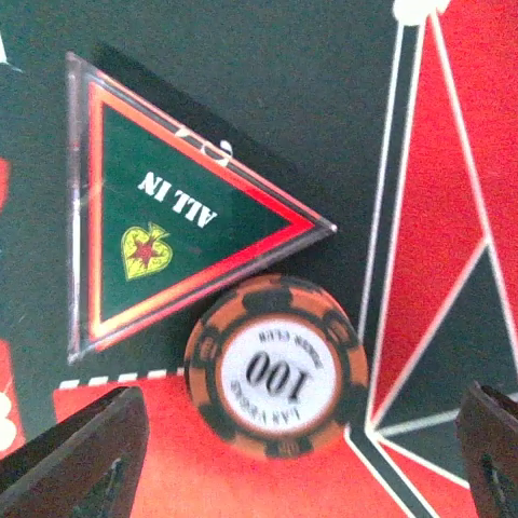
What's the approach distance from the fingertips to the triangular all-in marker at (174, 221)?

2.4 cm

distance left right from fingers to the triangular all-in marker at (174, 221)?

3.1 cm to the left

